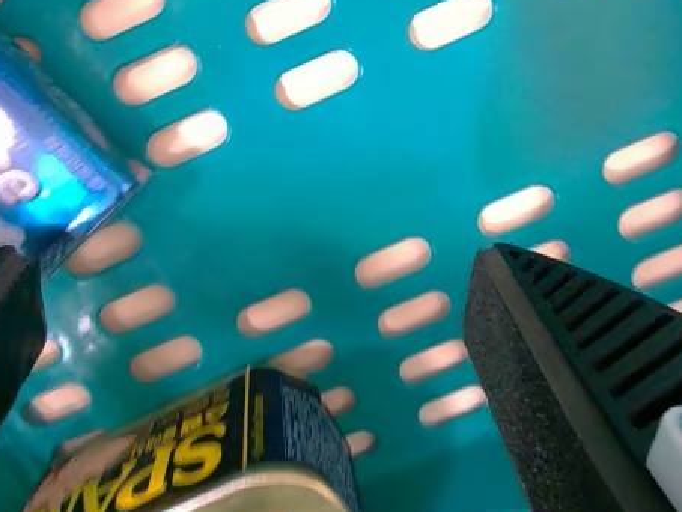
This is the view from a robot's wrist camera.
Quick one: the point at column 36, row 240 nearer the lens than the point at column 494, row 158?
yes

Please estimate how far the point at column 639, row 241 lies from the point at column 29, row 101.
0.17 metres

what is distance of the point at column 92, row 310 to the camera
0.16 metres

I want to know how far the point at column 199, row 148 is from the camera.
0.15 metres

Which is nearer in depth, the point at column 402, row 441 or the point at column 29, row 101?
the point at column 29, row 101

